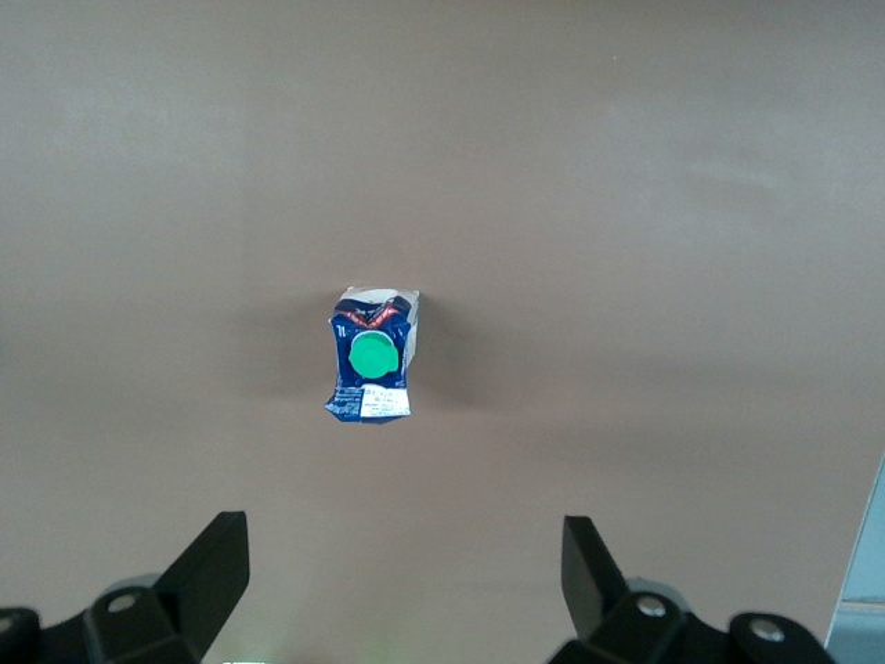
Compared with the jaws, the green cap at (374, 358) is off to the left.
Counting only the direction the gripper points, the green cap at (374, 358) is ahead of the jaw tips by 9 in.
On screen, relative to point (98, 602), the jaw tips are higher.
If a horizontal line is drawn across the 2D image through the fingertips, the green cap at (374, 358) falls above it.
